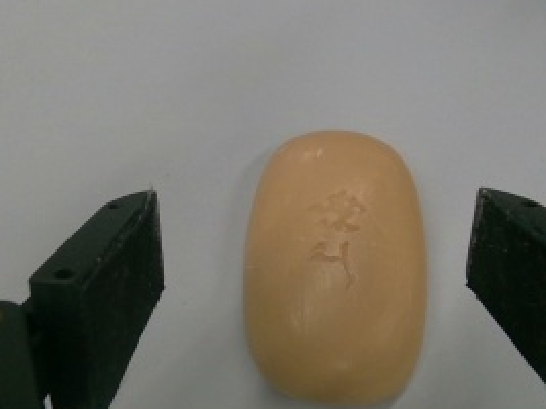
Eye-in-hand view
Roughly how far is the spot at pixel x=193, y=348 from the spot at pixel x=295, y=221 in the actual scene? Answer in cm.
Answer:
about 5.5cm
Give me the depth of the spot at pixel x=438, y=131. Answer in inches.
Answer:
about 7.1in
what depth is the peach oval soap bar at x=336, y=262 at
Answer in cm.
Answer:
about 13.3cm
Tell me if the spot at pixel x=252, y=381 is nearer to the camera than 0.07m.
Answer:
no
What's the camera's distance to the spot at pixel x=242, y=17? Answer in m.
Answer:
about 0.214m
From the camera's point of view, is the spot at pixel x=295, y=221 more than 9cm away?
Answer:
yes
